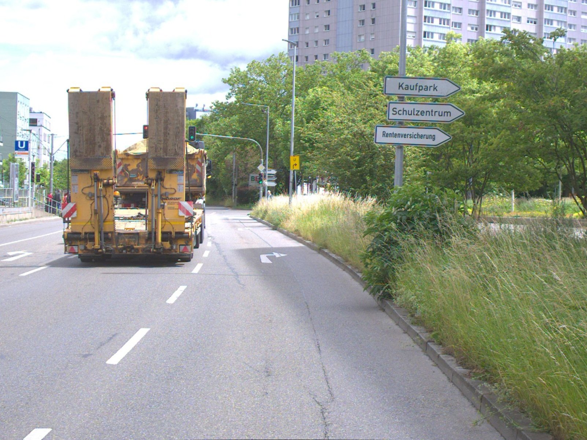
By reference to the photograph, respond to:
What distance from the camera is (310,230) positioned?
39823 mm

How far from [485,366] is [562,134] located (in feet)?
27.7

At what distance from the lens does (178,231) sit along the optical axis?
954 inches

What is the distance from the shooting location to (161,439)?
26.1ft

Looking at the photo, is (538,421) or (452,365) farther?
(452,365)

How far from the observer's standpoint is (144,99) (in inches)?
937

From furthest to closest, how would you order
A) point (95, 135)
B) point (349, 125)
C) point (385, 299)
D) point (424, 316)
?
point (349, 125), point (95, 135), point (385, 299), point (424, 316)

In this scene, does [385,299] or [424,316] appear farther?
[385,299]

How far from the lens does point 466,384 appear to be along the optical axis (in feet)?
32.5

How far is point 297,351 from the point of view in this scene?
12.4 meters

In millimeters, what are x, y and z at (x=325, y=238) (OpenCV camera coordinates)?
(881, 511, 34617)

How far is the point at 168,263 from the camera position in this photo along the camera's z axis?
25595 millimetres

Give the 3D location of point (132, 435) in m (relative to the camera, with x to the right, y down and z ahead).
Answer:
(-1.04, 1.38, 8.10)

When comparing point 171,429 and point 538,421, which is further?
point 171,429

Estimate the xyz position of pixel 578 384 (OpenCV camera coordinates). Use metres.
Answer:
(1.51, 0.87, 6.68)

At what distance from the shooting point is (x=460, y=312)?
10.9 meters

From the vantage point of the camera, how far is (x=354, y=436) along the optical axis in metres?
8.12

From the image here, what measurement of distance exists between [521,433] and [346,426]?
4.81ft

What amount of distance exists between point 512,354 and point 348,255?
62.8ft

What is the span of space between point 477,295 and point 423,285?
2679 millimetres

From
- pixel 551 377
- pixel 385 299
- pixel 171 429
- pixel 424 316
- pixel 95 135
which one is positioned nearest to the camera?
pixel 551 377

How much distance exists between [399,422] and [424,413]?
1.36ft

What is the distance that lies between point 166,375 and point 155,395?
107 cm
